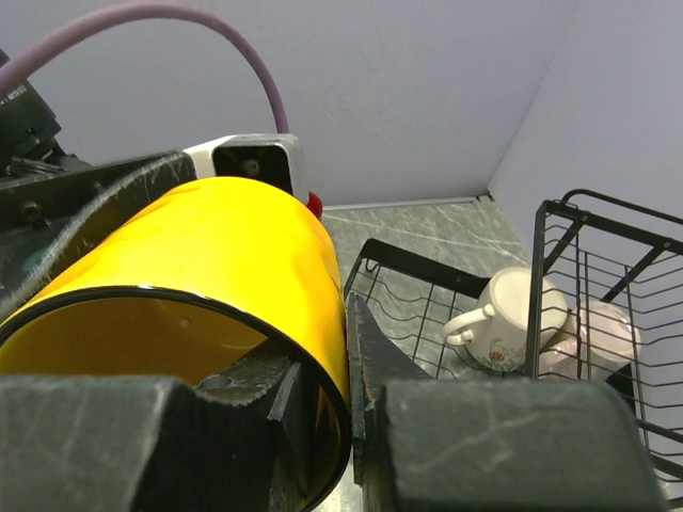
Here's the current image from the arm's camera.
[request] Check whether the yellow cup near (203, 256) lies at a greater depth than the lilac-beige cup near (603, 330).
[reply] No
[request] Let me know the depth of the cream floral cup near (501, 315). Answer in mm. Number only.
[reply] 514
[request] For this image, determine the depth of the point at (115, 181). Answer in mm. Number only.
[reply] 162
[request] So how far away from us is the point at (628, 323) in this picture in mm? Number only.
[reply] 512
